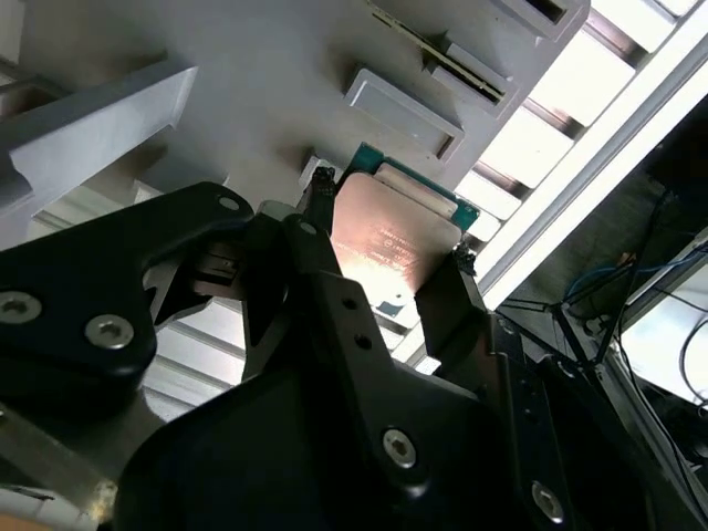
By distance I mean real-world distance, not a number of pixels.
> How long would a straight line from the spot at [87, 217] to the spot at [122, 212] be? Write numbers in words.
Two hundred eleven millimetres.
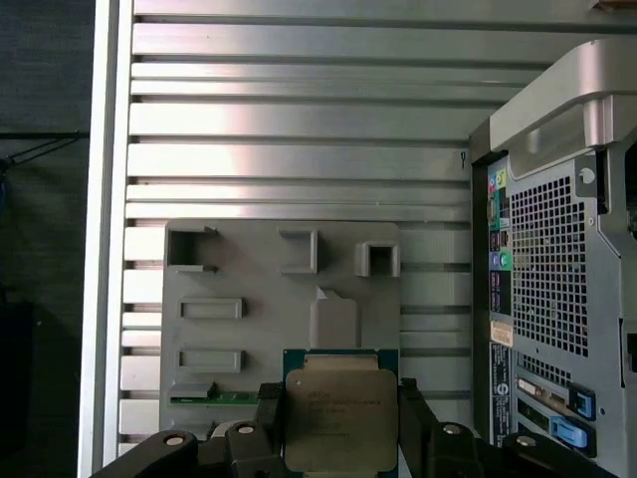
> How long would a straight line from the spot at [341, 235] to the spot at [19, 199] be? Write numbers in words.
One thousand two hundred eighty-four millimetres.
